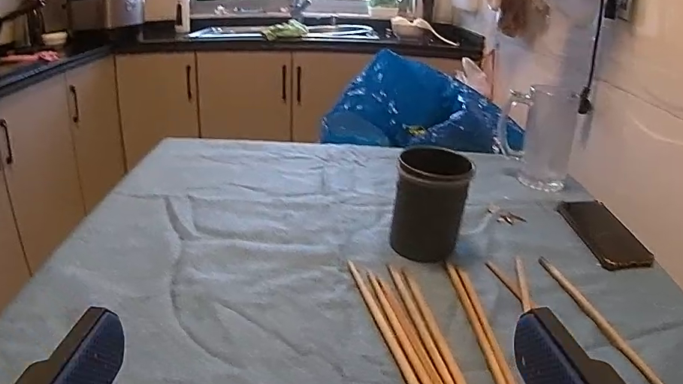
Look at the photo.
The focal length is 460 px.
**Question:** Should the black phone go down or up in the frame in order to reach the blue bag at (x=399, y=105)?
**Answer:** up

**Question:** Compared to the dark cylindrical holder at (x=430, y=203), is the blue bag at (x=399, y=105) down or up on screen?
**Answer:** up

**Question:** With respect to the blue bag at (x=399, y=105), where is the black phone in depth from the camera: farther or closer?
**Answer:** closer

**Question:** To put the dark cylindrical holder at (x=430, y=203) where the black phone is, should it go right or left in the photo?
**Answer:** right

**Question:** Measured against the blue bag at (x=399, y=105), does the black phone sit left or right in the frame?
**Answer:** right

**Question:** Toward the blue bag at (x=399, y=105): does the dark cylindrical holder at (x=430, y=203) go closer to the camera or farther from the camera?
**Answer:** farther

